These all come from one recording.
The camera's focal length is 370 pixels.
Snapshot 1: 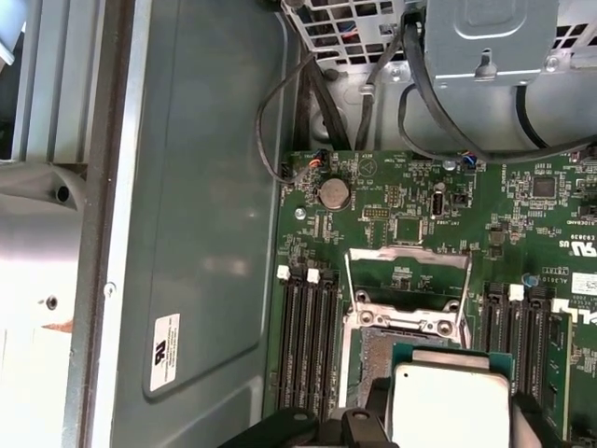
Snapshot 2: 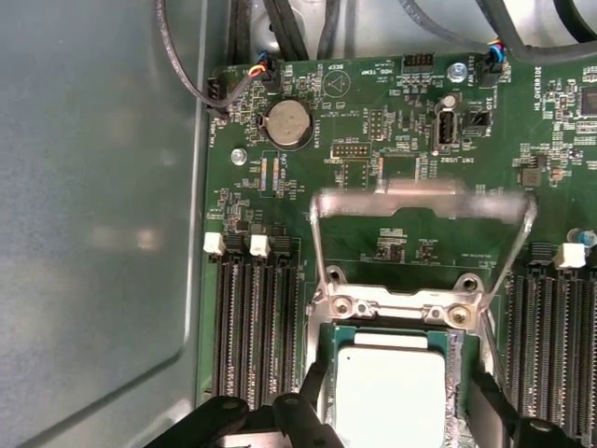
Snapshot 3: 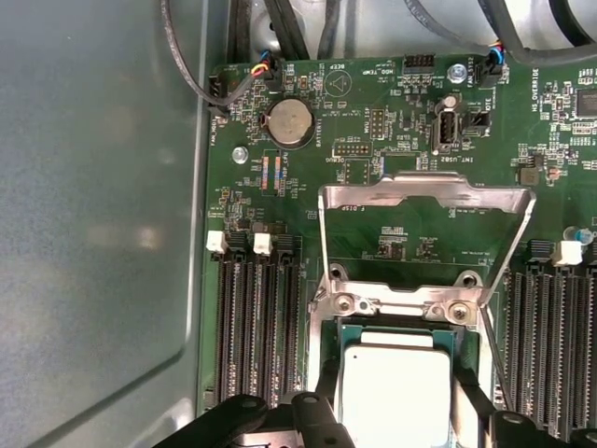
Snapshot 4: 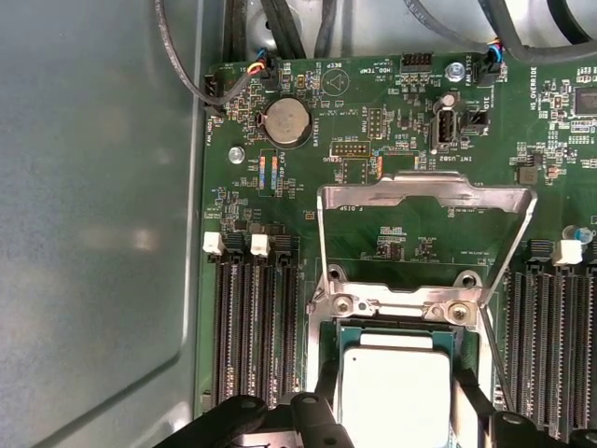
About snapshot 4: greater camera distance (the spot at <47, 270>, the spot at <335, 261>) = the spot at <335, 261>
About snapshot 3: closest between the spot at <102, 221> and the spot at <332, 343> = the spot at <102, 221>
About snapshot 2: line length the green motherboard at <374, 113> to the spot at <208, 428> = 131mm
